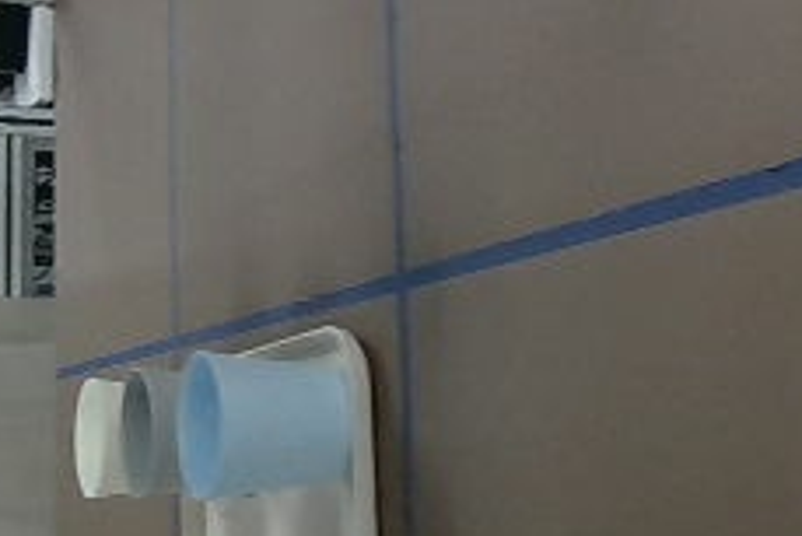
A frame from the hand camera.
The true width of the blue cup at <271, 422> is 6.7 centimeters.
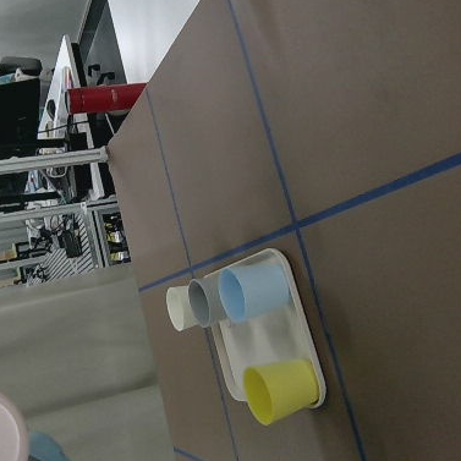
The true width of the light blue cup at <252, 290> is 6.6 centimeters.
